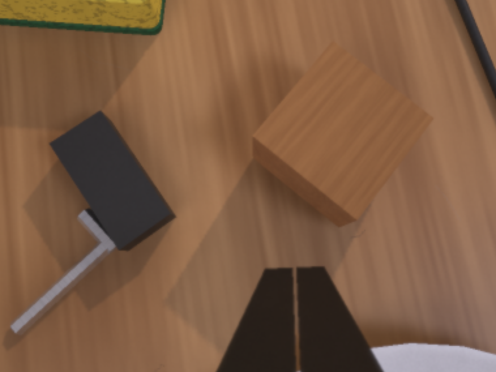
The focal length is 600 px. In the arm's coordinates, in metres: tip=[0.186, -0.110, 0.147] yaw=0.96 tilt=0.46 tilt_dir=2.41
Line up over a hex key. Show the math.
Hex key: pixel (69, 274)
Going straight down, the gripper lands at: (282, 274)
Offset right in the picture ≈ -0.069 m
Offset up in the picture ≈ 0.002 m
Picture right, in the arm's axes = (cos(yaw), sin(yaw)) = (cos(0.96), sin(0.96)) = (0.574, 0.819)
Picture up, in the arm's axes = (-sin(yaw), cos(yaw)) = (-0.819, 0.574)
Move = offset right * picture right + offset up * picture up = -0.069 * (0.574, 0.819) + 0.002 * (-0.819, 0.574) = (-0.041, -0.055) m
New position = tip + move = (0.186, -0.110) + (-0.041, -0.055) = (0.145, -0.165) m
Distance to move = sqrt((-0.041)^2 + (-0.055)^2) = 0.069 m
Lined up before the move (within 0.02 m)? 0.069 >= 0.02, so no
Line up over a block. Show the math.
Block: pixel (112, 182)
Going straight down, the gripper lands at: (282, 274)
Offset right in the picture ≈ -0.054 m
Offset up in the picture ≈ 0.030 m
Picture right, in the arm's axes = (cos(yaw), sin(yaw)) = (cos(0.96), sin(0.96)) = (0.574, 0.819)
Picture up, in the arm's axes = (-sin(yaw), cos(yaw)) = (-0.819, 0.574)
Move = offset right * picture right + offset up * picture up = -0.054 * (0.574, 0.819) + 0.030 * (-0.819, 0.574) = (-0.056, -0.027) m
New position = tip + move = (0.186, -0.110) + (-0.056, -0.027) = (0.130, -0.137) m
Distance to move = sqrt((-0.056)^2 + (-0.027)^2) = 0.062 m
Lined up before the move (within 0.02 m)? 0.062 >= 0.02, so no
